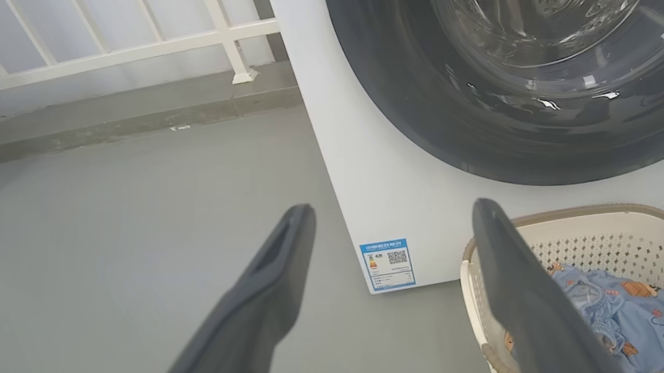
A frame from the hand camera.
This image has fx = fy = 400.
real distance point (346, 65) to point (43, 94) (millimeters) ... 1323
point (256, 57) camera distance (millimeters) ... 1162
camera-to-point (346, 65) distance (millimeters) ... 388
